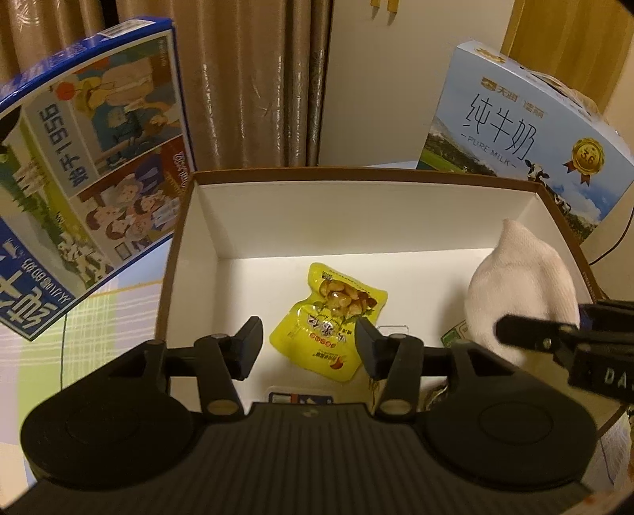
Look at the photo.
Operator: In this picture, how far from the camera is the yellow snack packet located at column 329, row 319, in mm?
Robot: 254
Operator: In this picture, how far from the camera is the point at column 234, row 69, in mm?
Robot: 1012
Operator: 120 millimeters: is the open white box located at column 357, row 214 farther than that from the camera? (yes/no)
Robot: yes
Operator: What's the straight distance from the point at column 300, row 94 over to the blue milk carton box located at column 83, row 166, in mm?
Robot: 1035
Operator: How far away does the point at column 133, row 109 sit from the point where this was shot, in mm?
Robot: 183
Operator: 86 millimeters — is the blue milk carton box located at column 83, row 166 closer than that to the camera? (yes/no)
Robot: no
